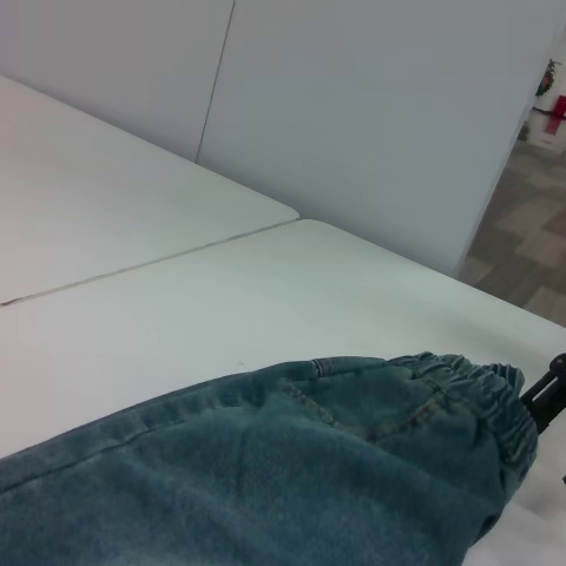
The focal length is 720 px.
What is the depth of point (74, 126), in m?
0.96
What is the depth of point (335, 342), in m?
0.59
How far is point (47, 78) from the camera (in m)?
1.07
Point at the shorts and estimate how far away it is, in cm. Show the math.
Position in the image: (257, 471)
Edge pixels: (1, 459), (533, 459)
Size in the image = 533 - 1 = 532 px
Real size ~ 30.1 cm
Depth = focal length * real size / size in the image = 720 * 30.1 / 532 = 40.7 cm
